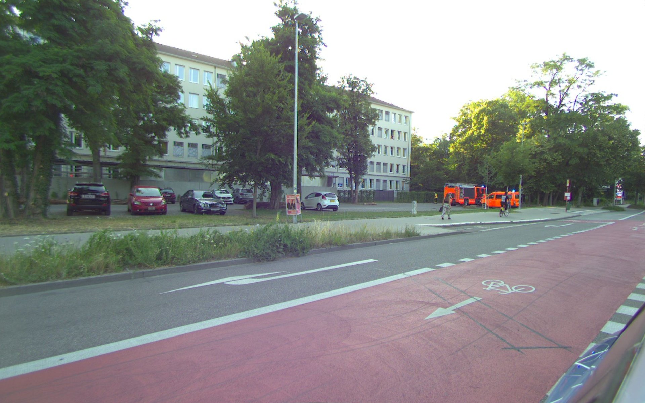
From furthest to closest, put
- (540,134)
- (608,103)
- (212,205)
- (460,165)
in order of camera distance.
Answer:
(460,165), (608,103), (540,134), (212,205)

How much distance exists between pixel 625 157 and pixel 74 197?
2336 inches

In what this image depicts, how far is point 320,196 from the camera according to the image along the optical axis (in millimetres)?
25618

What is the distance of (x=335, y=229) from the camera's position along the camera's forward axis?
10262mm

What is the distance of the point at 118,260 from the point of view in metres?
6.61

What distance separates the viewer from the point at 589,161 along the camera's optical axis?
47766 millimetres

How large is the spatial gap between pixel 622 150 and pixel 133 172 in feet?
191

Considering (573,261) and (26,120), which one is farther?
(26,120)

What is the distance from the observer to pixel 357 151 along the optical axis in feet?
138

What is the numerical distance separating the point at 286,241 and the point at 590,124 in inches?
2117

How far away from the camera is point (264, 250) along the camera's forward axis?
7.96 m

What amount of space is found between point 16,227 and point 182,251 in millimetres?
6804

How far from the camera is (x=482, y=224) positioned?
18206 millimetres

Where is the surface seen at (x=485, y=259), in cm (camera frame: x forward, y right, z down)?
(815, 409, 145)

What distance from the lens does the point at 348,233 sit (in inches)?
411

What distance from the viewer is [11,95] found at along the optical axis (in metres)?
10.4

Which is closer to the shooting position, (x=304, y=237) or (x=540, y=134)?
(x=304, y=237)

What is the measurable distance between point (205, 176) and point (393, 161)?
39935mm

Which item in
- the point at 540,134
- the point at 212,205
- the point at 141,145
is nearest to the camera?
the point at 212,205

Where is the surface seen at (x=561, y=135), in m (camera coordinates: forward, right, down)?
(43.95, 32.06, -7.88)

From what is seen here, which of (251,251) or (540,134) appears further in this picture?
(540,134)

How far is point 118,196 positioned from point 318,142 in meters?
21.2

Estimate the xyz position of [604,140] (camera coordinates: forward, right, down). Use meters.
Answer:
(43.80, 37.59, -7.17)
